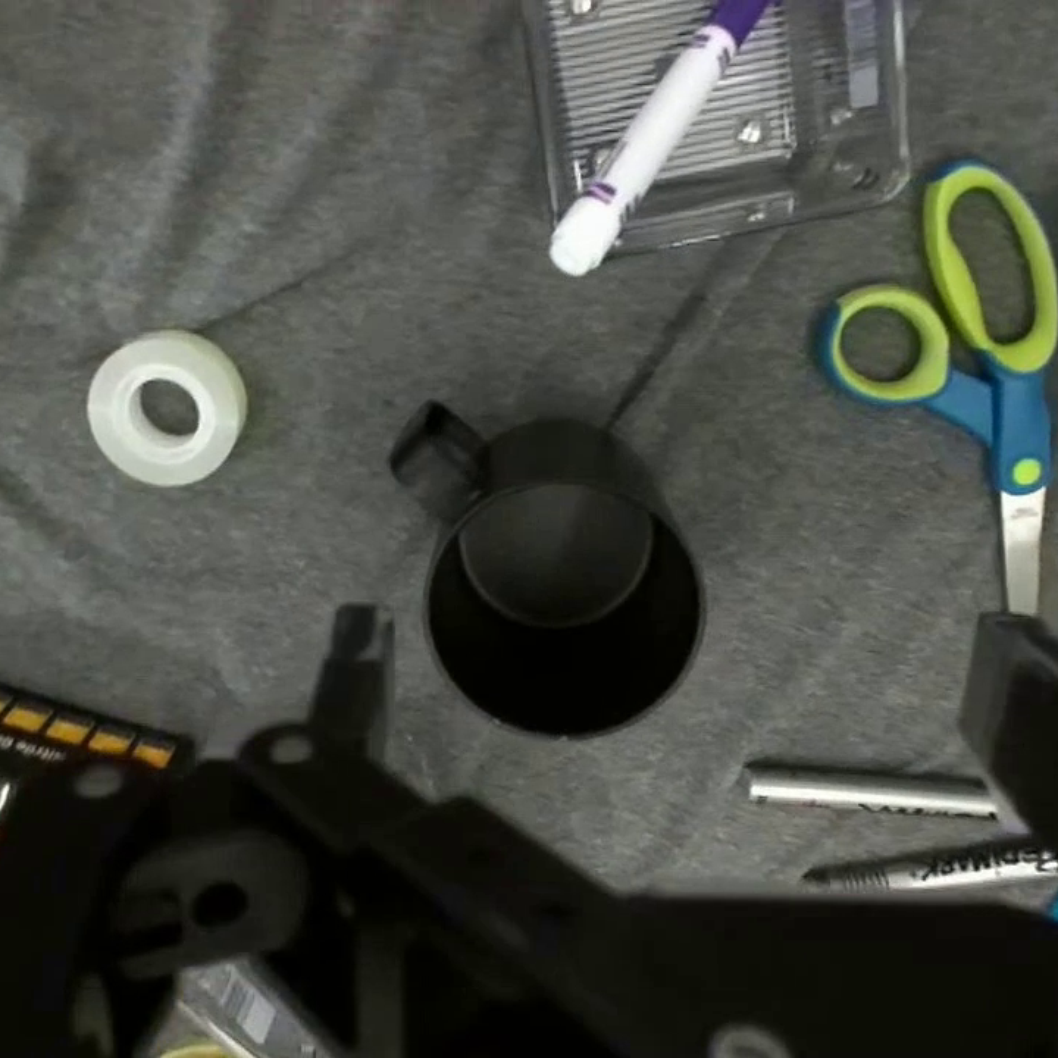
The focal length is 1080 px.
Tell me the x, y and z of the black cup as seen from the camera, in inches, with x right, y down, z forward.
(1.1, 0.9, 16.0)
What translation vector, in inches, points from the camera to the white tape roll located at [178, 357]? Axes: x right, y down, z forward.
(-4.4, -2.5, 15.1)
